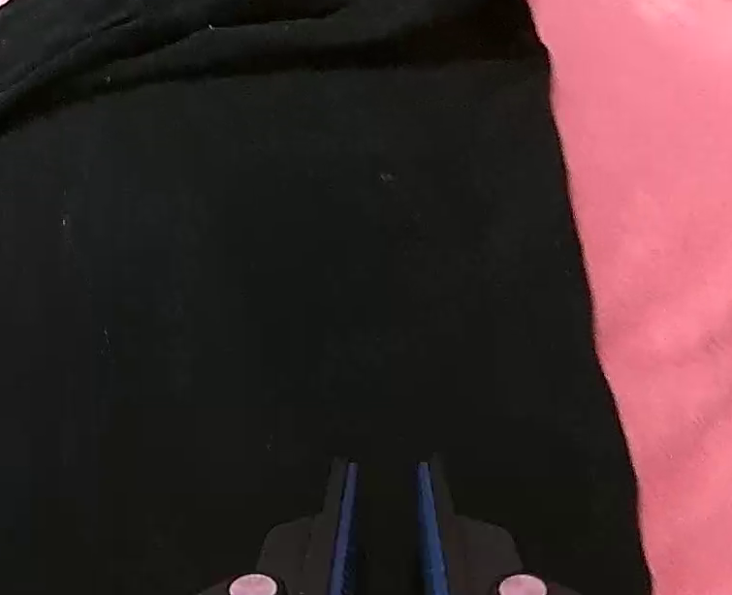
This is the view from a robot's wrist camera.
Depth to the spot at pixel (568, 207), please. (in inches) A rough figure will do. 8
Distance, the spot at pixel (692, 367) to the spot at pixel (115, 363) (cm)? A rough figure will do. 20
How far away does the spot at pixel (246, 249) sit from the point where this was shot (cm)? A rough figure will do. 21
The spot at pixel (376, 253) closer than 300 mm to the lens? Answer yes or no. Yes.
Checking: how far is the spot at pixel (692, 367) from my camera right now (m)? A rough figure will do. 0.17
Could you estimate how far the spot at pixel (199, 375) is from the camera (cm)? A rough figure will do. 19
